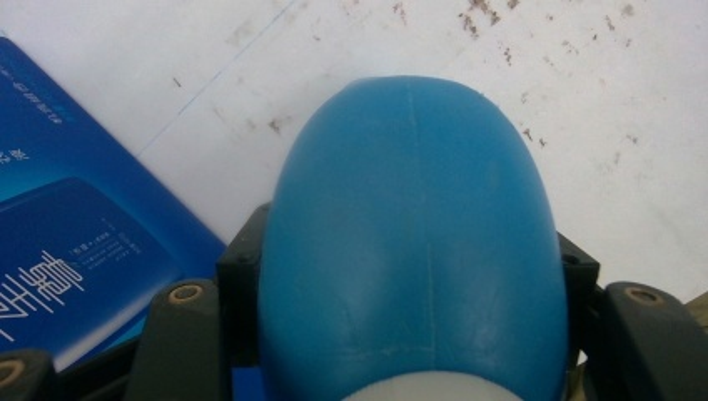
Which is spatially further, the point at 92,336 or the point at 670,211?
the point at 670,211

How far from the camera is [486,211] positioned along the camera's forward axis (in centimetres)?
7.2

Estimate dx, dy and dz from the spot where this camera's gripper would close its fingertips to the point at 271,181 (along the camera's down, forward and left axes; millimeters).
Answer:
(-19, 104, 59)

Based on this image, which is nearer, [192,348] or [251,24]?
[192,348]

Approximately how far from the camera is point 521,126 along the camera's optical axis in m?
0.206

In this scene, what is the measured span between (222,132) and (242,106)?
20 mm

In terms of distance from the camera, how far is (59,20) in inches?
7.60

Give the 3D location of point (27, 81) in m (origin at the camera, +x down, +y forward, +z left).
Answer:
(-0.061, 0.183, 0.166)

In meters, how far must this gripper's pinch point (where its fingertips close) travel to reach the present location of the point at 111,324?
0.109

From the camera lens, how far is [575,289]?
81 millimetres

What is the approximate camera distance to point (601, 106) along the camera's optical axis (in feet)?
0.664

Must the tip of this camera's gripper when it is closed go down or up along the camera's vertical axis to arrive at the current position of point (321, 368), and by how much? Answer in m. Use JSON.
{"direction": "down", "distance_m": 0.021}

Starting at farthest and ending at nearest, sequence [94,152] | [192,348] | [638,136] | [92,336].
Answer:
[638,136], [94,152], [92,336], [192,348]

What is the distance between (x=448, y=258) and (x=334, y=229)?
0.022 meters

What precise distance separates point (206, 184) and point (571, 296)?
197 mm

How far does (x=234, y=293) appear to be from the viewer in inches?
3.11

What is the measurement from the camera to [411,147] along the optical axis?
0.079 m

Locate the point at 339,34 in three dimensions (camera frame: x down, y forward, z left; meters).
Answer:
(-0.089, 0.193, 0.008)

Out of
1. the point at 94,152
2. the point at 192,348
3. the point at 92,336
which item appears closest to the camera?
the point at 192,348

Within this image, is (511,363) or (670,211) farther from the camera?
(670,211)

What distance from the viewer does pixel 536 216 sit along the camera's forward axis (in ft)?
0.252

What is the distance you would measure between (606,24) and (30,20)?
0.307m

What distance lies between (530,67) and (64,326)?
0.779 feet

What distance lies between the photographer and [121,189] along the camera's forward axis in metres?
0.185

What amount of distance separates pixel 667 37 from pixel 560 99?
0.060m

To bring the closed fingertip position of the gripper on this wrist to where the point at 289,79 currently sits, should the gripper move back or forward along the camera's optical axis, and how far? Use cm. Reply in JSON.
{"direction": "forward", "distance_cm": 8.6}

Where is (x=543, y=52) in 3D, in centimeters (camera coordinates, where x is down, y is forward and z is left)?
(-8.0, 19.4, -10.2)
